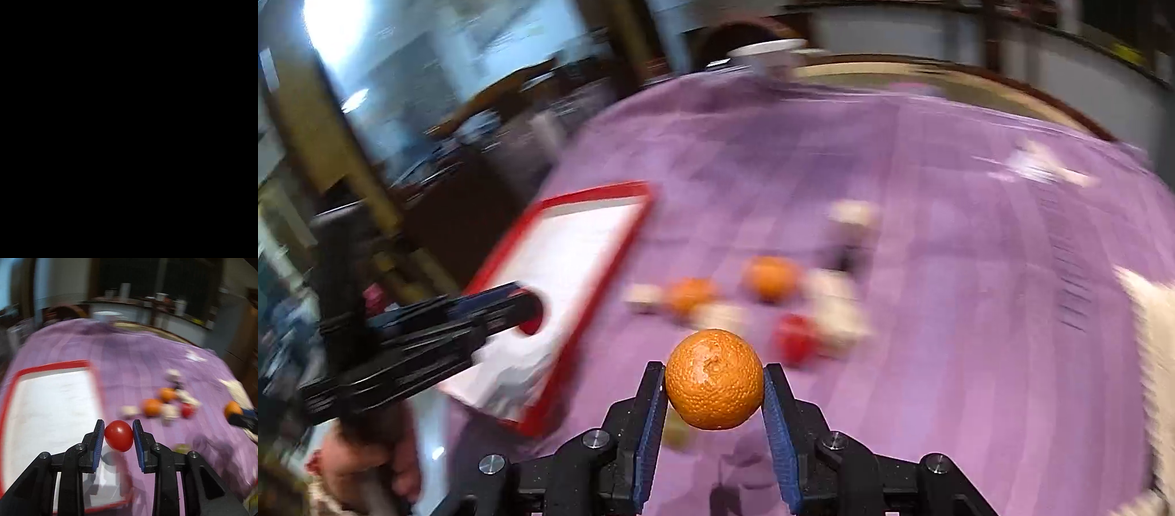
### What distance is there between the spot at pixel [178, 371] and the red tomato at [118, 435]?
331 mm

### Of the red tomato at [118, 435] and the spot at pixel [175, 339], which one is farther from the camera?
the spot at pixel [175, 339]

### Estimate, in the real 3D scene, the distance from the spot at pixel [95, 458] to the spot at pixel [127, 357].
336 mm

